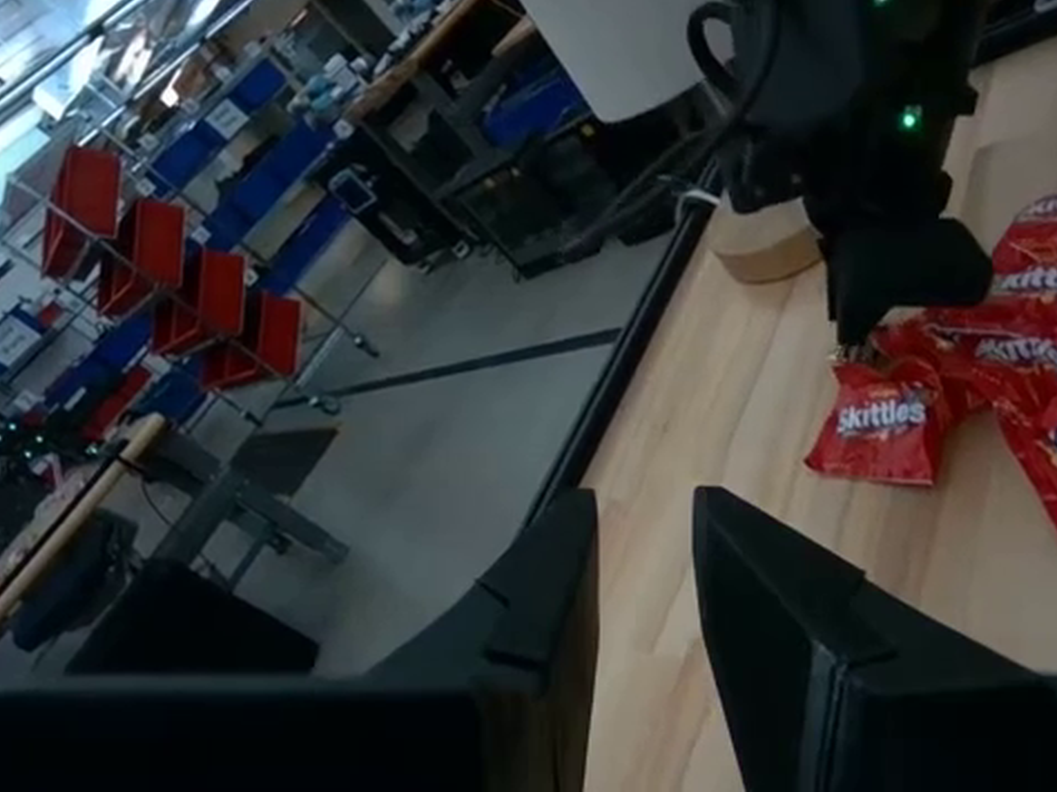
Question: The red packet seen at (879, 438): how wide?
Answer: approximately 63 millimeters

